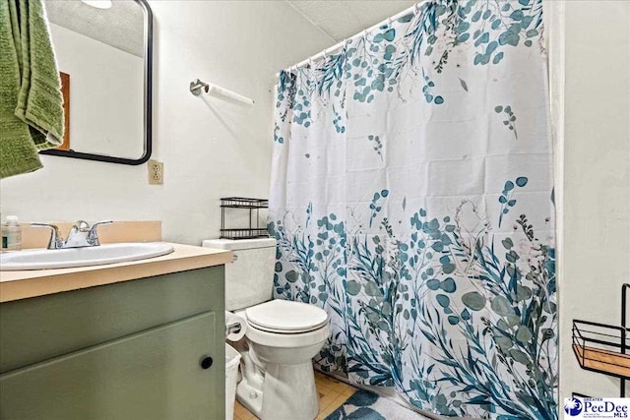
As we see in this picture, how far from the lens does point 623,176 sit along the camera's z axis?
83 centimetres

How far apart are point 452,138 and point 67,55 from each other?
1547mm

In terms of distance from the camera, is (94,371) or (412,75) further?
(412,75)

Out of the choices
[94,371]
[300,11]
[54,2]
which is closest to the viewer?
[94,371]

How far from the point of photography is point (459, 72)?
4.17 ft

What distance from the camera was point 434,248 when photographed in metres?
1.31

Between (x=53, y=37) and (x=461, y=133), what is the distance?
5.28 ft

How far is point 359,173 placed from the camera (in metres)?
1.55

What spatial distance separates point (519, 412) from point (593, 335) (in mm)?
529

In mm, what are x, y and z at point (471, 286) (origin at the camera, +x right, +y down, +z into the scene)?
(631, 311, 1247)

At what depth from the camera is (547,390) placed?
1.12 metres

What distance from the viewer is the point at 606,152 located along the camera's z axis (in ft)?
2.78

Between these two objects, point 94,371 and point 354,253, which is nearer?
point 94,371

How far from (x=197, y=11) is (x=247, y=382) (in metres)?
1.92

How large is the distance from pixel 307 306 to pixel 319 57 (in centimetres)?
138

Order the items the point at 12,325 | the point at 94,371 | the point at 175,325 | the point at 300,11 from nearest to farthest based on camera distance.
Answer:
the point at 12,325, the point at 94,371, the point at 175,325, the point at 300,11

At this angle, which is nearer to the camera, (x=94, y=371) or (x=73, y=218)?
(x=94, y=371)

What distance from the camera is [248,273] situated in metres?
1.65

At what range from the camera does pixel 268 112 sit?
201 cm

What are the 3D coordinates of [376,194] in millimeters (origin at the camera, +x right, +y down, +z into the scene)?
(301, -77, 1507)

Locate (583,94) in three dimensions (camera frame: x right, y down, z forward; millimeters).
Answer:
(766, -329, 880)

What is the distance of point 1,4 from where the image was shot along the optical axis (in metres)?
0.68

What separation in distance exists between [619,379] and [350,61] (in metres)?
1.58
